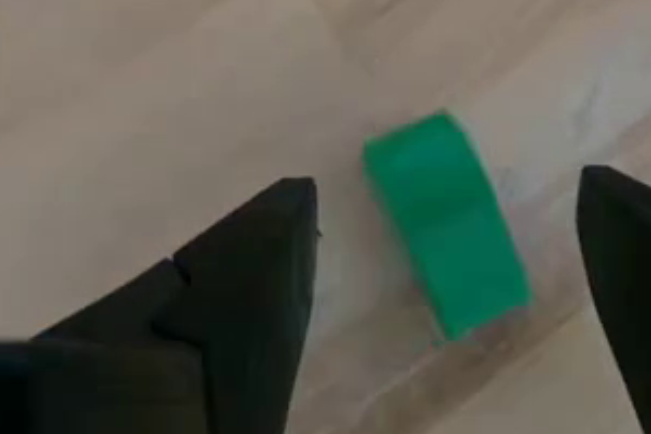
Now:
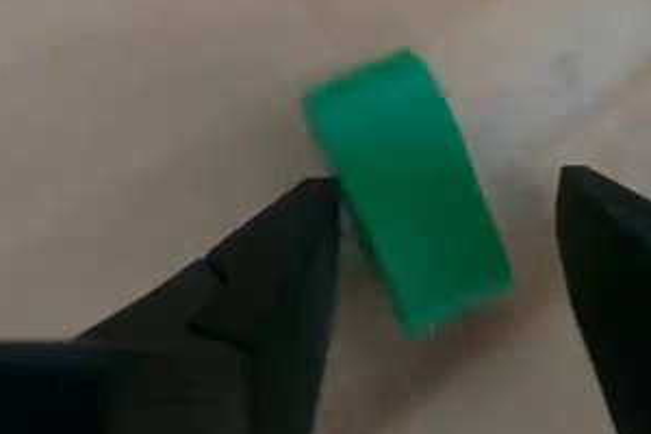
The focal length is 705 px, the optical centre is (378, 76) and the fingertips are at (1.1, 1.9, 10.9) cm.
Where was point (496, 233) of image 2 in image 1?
[519, 257]
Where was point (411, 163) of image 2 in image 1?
[447, 201]
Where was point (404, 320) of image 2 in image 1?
[446, 326]
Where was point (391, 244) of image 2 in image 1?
[434, 266]
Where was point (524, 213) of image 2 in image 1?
[545, 241]
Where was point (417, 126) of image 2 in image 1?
[451, 172]
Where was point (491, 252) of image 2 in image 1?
[514, 272]
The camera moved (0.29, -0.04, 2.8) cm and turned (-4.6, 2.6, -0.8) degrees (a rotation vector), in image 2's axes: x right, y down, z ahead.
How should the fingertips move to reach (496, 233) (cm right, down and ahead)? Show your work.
Same point in image 1: (519, 257)
Lens distortion: small
With the camera's turn undone = (519, 257) rotated by (4.6, -2.6, 0.8) degrees = (482, 198)
Disparity in y = 198 - 233 = -35 px
Pixels from centre = 198 - 76 = 122 px
Depth = (focal length * move down - pixels from centre * move ahead) / disparity = (705 * (-0.04) - 122 * 2.8) / (-35) = (-28.2 - 341.6) / (-35) = -369.8 / (-35) = 10.6 cm
Right of the camera = (x - centre x) * depth / focal length = (496 - 378) * 10.6 / 705 = 1.8 cm
Down from the camera = (y - centre y) * depth / focal length = (233 - 76) * 10.6 / 705 = 2.4 cm
From the fingertips = (right, down, depth) - fingertips = (1.8, 2.4, 10.6) - (1.1, 1.9, 10.9) = (0.7, 0.5, -0.3) cm
Would closing now pinch that exact spot? yes
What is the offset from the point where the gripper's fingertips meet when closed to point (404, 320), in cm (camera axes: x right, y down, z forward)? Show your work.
Same point in image 1: (446, 326)
Lens distortion: small
With the camera's turn undone = (446, 326) rotated by (4.6, -2.6, 0.8) degrees = (410, 264)
Disparity in y = 264 - 320 = -56 px
Pixels from centre = 264 - 76 = 188 px
Depth = (focal length * move down - pixels from centre * move ahead) / disparity = (705 * (-0.04) - 188 * 2.8) / (-56) = (-28.2 - 526.4) / (-56) = -554.6 / (-56) = 9.9 cm
Right of the camera = (x - centre x) * depth / focal length = (404 - 378) * 9.9 / 705 = 0.4 cm
Down from the camera = (y - centre y) * depth / focal length = (320 - 76) * 9.9 / 705 = 3.4 cm
From the fingertips = (right, down, depth) - fingertips = (0.4, 3.4, 9.9) - (1.1, 1.9, 10.9) = (-0.7, 1.5, -1.0) cm
Would closing now pinch that exact spot? maybe
